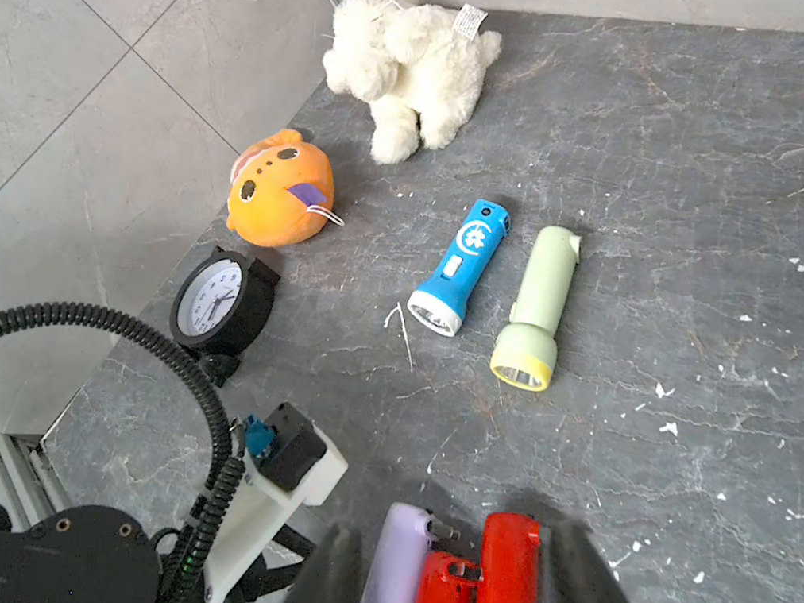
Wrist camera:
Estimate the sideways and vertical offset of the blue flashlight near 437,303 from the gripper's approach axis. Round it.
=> Left: 2 centimeters and down: 15 centimeters
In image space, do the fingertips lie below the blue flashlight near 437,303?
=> Yes
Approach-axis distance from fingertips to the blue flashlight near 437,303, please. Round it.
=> Approximately 30 centimeters
